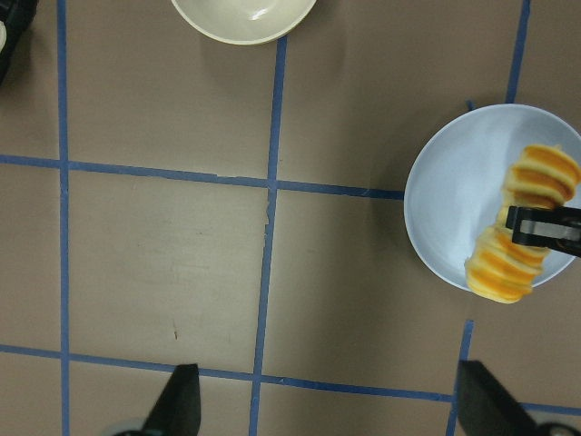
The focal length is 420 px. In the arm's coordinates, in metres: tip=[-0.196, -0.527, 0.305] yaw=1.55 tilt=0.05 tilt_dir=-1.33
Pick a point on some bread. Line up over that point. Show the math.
Bread: pixel (543, 179)
Spot straight below the gripper: (319, 234)
Offset right in the image ≈ 0.188 m
Offset up in the image ≈ 0.062 m
Image right, in the arm's axes = (cos(yaw), sin(yaw)) = (cos(1.55), sin(1.55)) = (0.021, 1.000)
Image up, in the arm's axes = (-sin(yaw), cos(yaw)) = (-1.000, 0.021)
Move = offset right · image right + offset up · image up = 0.188 · (0.021, 1.000) + 0.062 · (-1.000, 0.021) = (-0.058, 0.189) m
Goal = tip + move = (-0.196, -0.527) + (-0.058, 0.189) = (-0.254, -0.338) m
Distance to move = √((-0.058)² + 0.189²) = 0.198 m
Lined up before moving (within 0.02 m)? 0.198 ≥ 0.02, so no
